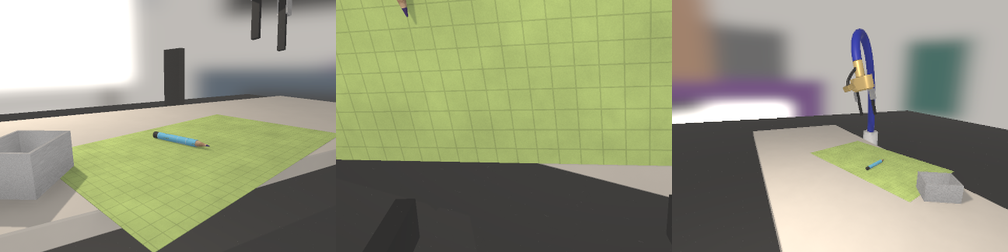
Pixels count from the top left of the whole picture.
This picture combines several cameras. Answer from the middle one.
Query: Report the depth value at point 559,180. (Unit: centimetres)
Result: about 109 centimetres
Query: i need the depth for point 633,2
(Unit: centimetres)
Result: about 27 centimetres
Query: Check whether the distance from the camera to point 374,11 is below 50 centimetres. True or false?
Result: true
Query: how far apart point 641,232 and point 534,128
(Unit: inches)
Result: about 35 inches
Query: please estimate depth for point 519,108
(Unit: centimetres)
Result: about 32 centimetres
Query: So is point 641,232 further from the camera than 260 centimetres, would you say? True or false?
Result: false
